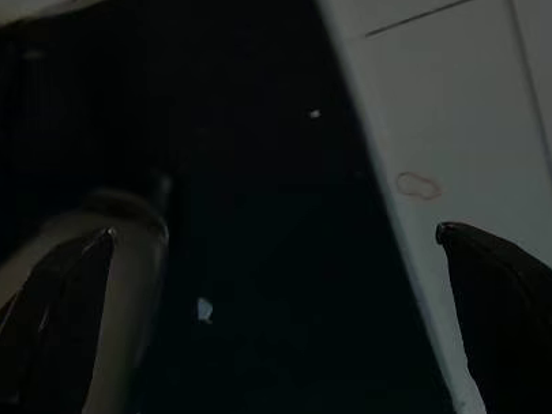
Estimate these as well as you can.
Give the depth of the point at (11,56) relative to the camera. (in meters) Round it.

0.58 meters

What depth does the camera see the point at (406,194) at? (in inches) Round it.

25 inches

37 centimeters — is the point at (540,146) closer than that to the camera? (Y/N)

N

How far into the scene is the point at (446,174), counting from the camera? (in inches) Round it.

25 inches

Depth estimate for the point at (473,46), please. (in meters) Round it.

0.63 meters

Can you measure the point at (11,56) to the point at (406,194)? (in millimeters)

471 millimeters

